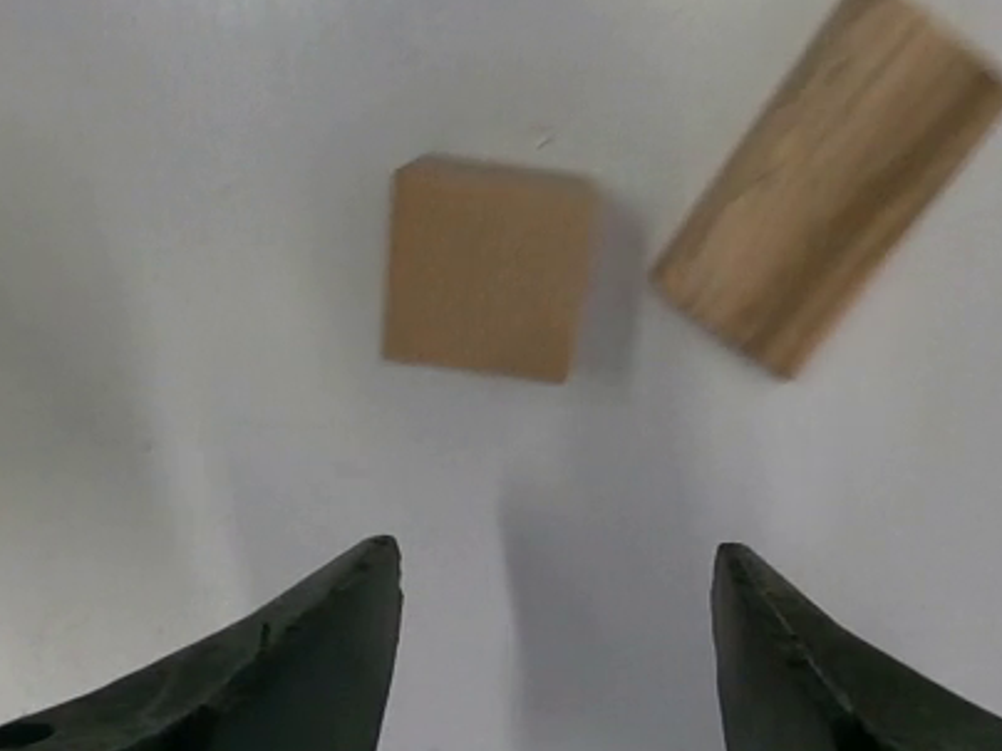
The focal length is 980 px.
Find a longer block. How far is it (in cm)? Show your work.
Pixel: (834, 182)
Opposite edges: (714, 333), (946, 24)
Span in pixels = sqrt((946 - 714)**2 + (333 - 24)**2) = 386 px
Physical span ~ 5.9 cm
Depth = focal length * physical span / span in pixels = 980 * 5.9 / 386 = 15.0 cm
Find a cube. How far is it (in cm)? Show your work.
Pixel: (489, 268)
Opposite edges: (389, 254), (588, 280)
Span in pixels = sqrt((588 - 389)**2 + (280 - 254)**2) = 201 px
Physical span ~ 3.0 cm
Depth = focal length * physical span / span in pixels = 980 * 3.0 / 201 = 14.6 cm
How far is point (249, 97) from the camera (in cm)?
16.6
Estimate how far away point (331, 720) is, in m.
0.12
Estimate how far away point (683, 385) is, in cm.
18.5
